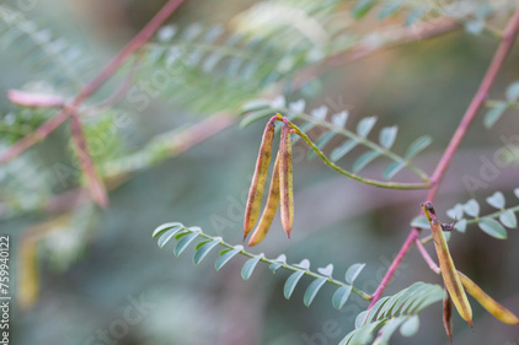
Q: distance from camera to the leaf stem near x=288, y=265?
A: 25.0 centimeters.
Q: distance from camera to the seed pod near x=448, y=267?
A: 22.1 centimeters.
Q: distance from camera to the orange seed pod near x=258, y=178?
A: 23.9 centimeters.
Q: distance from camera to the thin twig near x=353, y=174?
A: 26.9 centimeters.
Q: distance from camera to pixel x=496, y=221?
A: 26.2 centimeters.
